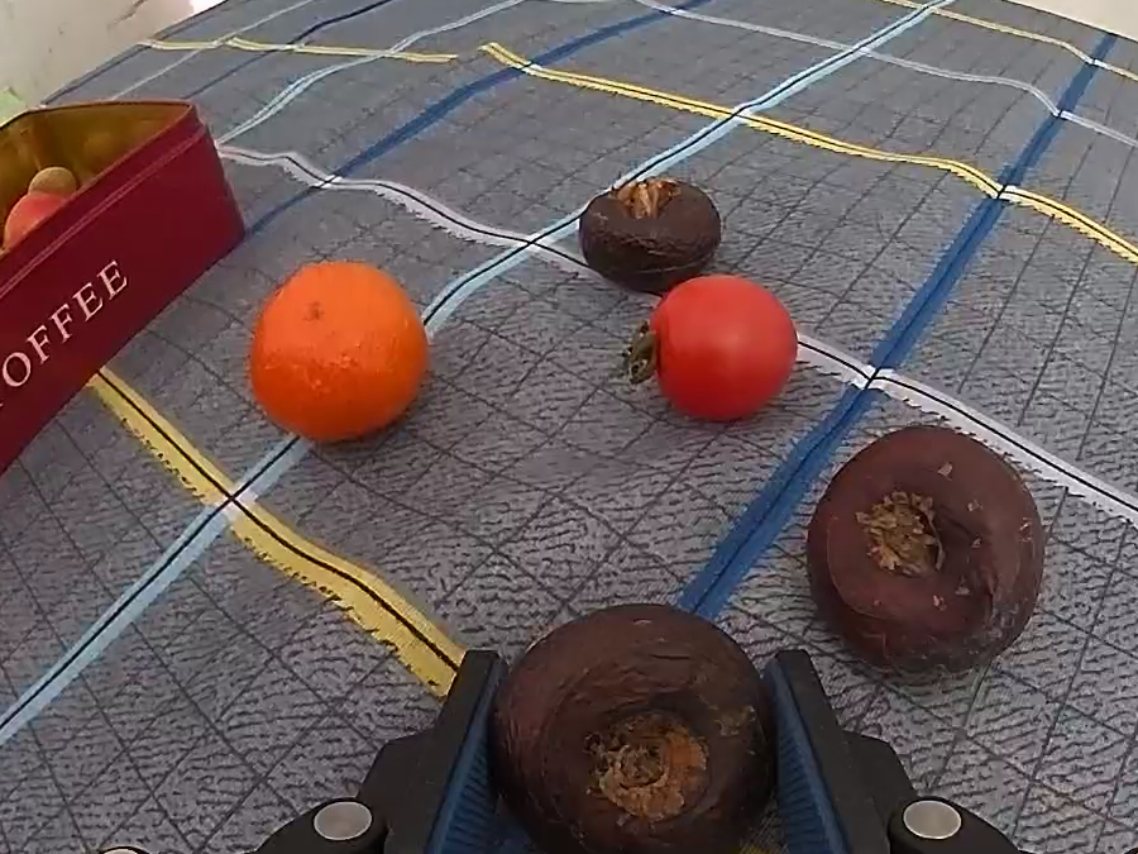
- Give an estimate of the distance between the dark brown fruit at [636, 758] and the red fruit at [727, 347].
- 83 millimetres
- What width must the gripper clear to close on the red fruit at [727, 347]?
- 31 millimetres
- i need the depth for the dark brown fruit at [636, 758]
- 100 millimetres
